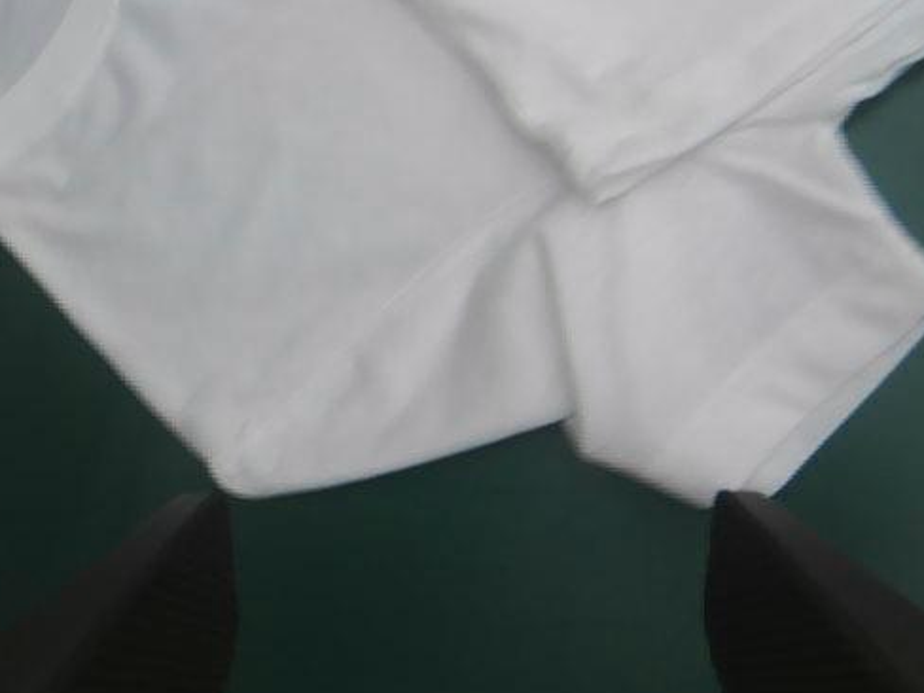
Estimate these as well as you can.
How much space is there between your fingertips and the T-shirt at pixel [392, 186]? The T-shirt at pixel [392, 186] is located 8.6 inches from the end effector's fingertips.
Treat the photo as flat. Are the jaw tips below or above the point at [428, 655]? In the photo, the jaw tips are above the point at [428, 655].
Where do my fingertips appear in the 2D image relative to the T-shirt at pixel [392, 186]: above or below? In the 2D image, the fingertips are below the T-shirt at pixel [392, 186].
